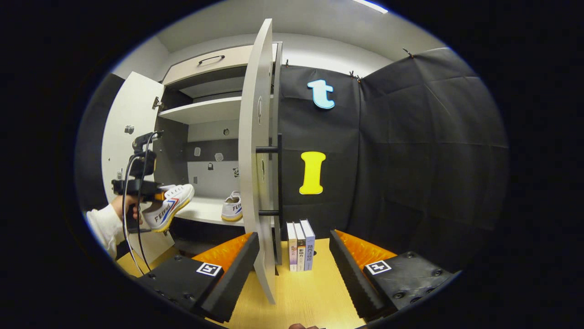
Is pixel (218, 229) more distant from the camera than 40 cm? yes
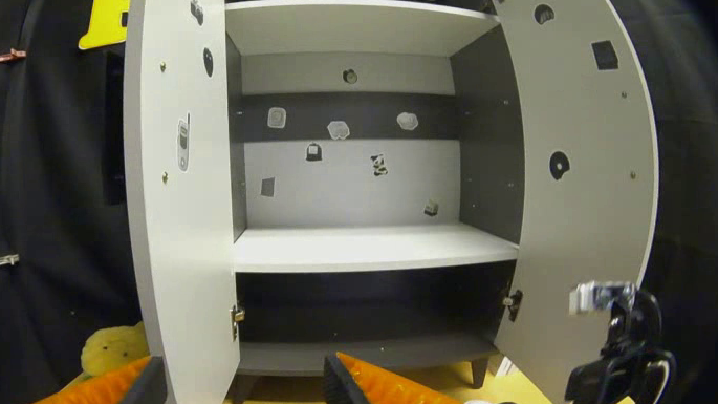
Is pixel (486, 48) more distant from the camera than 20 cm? yes
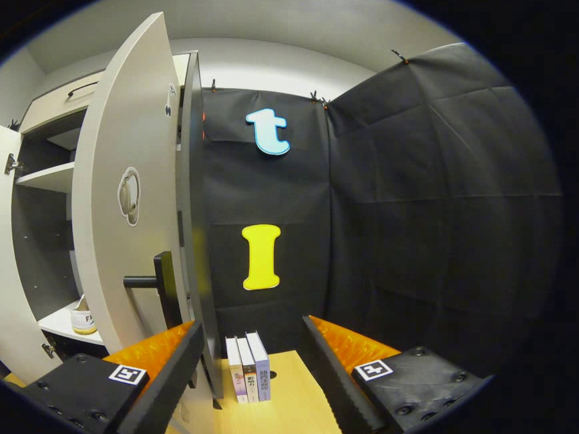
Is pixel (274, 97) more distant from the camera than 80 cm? yes
